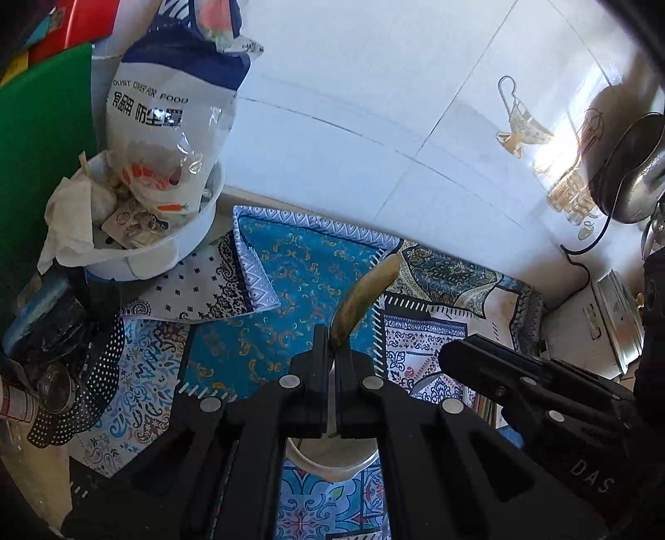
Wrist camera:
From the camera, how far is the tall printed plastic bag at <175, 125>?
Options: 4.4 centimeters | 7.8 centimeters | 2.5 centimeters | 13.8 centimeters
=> 13.8 centimeters
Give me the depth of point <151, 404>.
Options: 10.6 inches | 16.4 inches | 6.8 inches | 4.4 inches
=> 6.8 inches
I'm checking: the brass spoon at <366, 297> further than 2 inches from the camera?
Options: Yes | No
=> Yes
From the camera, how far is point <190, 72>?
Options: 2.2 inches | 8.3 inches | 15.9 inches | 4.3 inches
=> 4.3 inches
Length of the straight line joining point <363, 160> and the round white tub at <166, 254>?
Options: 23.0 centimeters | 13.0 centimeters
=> 23.0 centimeters
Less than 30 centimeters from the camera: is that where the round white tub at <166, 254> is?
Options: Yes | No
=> Yes
